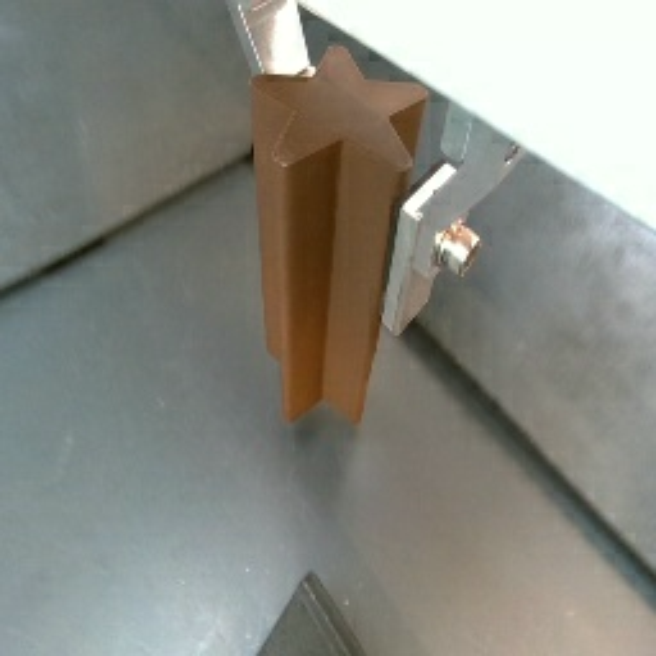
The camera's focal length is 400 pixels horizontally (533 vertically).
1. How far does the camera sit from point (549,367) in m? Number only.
0.198
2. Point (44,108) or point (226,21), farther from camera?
point (226,21)
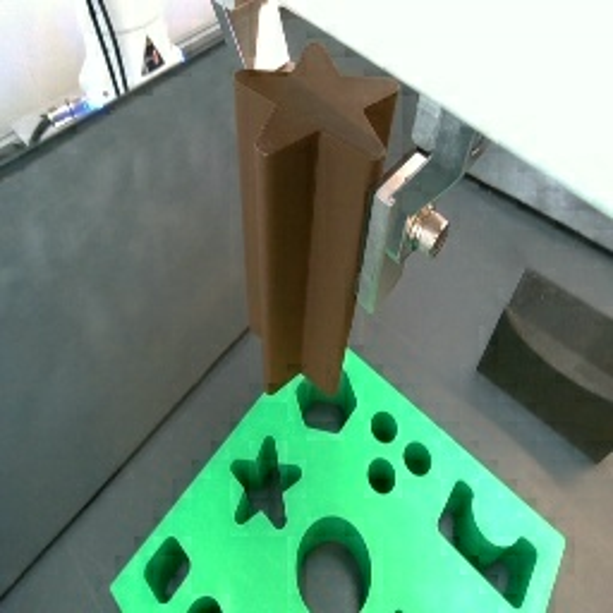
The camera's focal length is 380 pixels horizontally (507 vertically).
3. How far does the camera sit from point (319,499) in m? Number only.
0.284
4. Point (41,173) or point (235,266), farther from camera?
point (235,266)
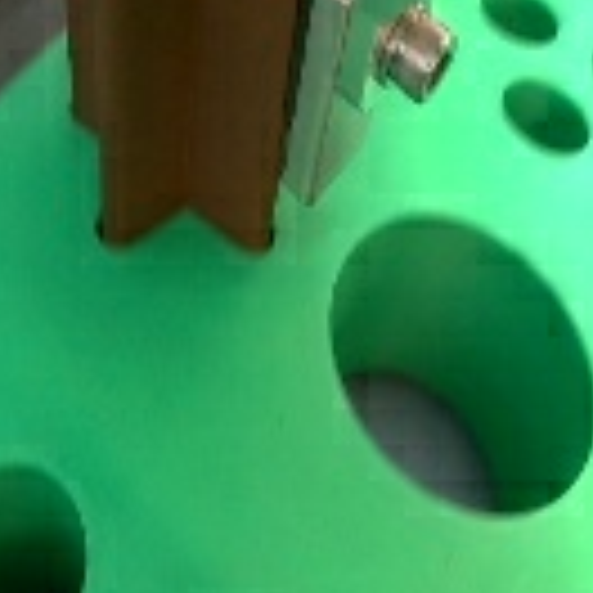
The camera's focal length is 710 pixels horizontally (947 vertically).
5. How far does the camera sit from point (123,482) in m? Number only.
0.123
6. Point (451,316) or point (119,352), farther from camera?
point (451,316)
